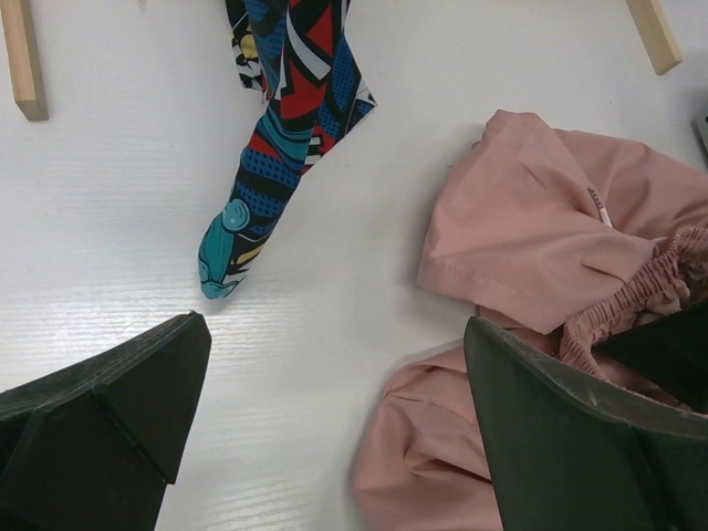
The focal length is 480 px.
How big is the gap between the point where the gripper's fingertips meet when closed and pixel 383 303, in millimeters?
207

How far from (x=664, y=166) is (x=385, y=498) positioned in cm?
32.9

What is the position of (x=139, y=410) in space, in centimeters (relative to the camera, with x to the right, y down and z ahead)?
(-4.6, 3.1, 10.2)

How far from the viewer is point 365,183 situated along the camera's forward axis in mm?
376

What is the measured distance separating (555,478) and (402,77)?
0.39 m

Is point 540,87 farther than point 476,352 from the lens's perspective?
Yes

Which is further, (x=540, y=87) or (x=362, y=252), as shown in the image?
(x=540, y=87)

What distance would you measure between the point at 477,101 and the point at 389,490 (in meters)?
0.33

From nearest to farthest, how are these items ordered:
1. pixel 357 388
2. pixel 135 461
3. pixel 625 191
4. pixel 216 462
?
pixel 135 461 → pixel 216 462 → pixel 357 388 → pixel 625 191

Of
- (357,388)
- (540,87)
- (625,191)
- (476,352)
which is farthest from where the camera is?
(540,87)

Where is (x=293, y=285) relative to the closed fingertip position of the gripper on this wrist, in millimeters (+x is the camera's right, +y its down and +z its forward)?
(-36, -4, 189)

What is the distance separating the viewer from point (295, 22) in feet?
0.49

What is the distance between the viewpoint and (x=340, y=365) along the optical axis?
0.33 m

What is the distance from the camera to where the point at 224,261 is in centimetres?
26.3

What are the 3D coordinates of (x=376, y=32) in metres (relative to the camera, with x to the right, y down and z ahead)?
(0.020, -0.202, 0.417)

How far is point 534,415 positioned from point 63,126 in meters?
0.34

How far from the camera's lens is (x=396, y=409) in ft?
1.03

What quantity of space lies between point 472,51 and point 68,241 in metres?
0.37

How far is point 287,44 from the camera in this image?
0.15 m

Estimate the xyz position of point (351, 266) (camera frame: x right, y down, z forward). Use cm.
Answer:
(-0.2, 0.0, 35.4)

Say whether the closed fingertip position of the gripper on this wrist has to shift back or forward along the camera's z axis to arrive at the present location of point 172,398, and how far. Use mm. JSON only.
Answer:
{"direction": "back", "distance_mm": 30}

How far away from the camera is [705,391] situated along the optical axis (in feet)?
0.89

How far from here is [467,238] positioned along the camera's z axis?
1.074 feet

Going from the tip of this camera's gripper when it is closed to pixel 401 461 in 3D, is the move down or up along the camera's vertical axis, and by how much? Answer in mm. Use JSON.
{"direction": "down", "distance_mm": 107}

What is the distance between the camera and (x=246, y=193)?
0.730 feet

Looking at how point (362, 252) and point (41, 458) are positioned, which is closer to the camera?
point (41, 458)

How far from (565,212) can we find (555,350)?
3.85 inches
